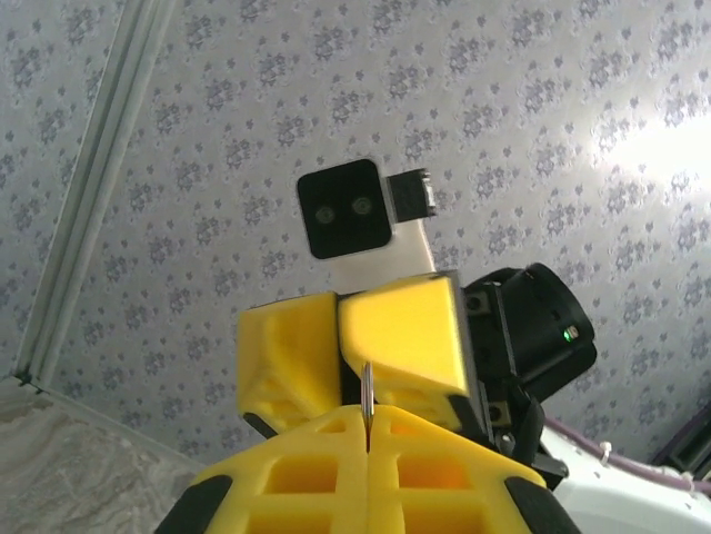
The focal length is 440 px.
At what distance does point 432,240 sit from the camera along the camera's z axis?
25.71 inches

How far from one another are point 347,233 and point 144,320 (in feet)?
2.12

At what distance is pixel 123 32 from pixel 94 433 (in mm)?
597

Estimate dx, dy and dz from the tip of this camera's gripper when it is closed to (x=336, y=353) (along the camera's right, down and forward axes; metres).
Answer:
(-0.010, -0.004, 0.065)

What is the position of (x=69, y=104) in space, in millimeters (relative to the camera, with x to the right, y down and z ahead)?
(-386, -217, 571)

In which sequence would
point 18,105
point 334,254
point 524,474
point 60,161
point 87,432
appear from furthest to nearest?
point 87,432 → point 60,161 → point 18,105 → point 334,254 → point 524,474

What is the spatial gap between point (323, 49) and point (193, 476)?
68.2 centimetres

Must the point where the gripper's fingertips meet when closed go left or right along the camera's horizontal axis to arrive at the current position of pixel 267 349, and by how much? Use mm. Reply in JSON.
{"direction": "left", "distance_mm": 26}

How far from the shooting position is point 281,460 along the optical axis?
70 mm

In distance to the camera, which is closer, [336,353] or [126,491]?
[336,353]

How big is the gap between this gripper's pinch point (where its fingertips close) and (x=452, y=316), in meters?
0.04

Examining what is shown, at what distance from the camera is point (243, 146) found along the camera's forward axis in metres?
0.65

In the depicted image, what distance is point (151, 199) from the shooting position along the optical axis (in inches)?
26.68

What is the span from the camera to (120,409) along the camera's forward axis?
78.0cm

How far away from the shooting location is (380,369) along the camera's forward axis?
0.11m

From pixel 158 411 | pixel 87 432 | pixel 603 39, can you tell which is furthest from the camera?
pixel 158 411

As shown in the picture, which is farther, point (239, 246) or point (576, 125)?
point (239, 246)

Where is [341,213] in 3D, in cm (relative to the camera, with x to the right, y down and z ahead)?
(-0.9, -2.5, 20.3)

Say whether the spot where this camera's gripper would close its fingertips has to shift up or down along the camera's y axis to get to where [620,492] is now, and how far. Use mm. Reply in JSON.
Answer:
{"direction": "down", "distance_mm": 123}

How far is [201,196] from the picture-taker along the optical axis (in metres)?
0.67

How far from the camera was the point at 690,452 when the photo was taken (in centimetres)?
67.1

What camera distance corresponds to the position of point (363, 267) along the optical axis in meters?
0.20

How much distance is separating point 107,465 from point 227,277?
329 mm

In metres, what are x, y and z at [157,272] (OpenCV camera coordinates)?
(-0.332, 0.007, 0.707)

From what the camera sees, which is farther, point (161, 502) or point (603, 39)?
point (161, 502)

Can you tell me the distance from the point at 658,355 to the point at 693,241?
179 mm

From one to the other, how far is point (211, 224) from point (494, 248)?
1.427 feet
